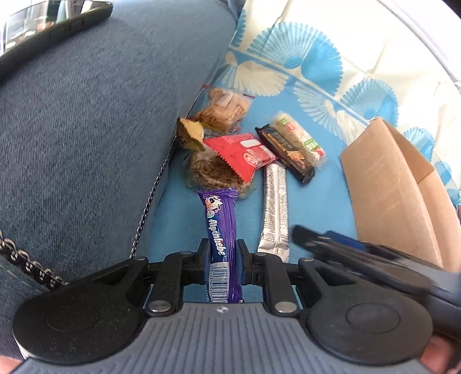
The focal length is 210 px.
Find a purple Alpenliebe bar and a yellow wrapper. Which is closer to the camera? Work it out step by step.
Purple Alpenliebe bar: at (220, 227), depth ≈ 14.6 cm
Yellow wrapper: at (190, 133), depth ≈ 18.8 cm
Depths: 14.6 < 18.8
Answer: purple Alpenliebe bar
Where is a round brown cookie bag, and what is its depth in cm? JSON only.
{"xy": [210, 172], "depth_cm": 23.3}
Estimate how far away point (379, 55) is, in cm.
40.5
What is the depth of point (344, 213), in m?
0.313
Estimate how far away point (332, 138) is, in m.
0.438
